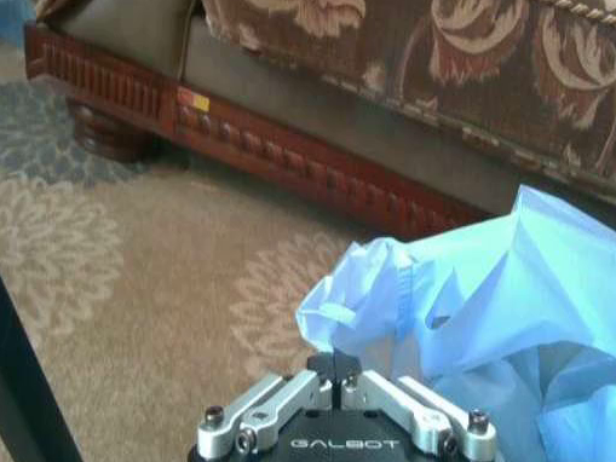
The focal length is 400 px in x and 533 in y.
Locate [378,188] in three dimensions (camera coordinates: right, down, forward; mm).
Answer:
(128, -59, 715)

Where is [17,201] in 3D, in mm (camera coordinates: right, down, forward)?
(-453, -35, 616)

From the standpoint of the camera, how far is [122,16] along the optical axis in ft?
2.137

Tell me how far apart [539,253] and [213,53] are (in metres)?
0.593

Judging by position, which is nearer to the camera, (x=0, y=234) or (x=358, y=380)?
(x=358, y=380)

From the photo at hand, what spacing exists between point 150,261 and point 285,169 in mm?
256

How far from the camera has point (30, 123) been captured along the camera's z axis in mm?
768

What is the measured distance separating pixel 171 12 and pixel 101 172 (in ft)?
0.850

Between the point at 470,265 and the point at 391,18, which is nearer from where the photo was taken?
the point at 470,265

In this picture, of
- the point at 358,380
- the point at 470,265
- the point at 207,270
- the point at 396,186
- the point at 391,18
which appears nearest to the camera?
the point at 358,380

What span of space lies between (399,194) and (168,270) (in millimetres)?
410

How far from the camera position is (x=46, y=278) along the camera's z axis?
1.754ft

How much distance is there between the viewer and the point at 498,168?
69.3cm

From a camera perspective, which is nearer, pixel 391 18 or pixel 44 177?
pixel 391 18

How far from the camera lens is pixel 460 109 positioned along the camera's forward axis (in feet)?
1.912

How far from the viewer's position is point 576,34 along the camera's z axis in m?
0.550

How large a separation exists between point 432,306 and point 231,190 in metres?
0.657

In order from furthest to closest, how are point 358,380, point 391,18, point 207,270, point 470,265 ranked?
1. point 207,270
2. point 391,18
3. point 470,265
4. point 358,380

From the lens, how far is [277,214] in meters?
0.803

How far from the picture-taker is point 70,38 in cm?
67.3

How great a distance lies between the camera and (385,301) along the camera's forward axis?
20.5cm

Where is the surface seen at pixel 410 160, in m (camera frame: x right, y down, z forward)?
(0.185, -0.095, 0.705)

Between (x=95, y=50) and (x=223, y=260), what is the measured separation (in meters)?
0.350
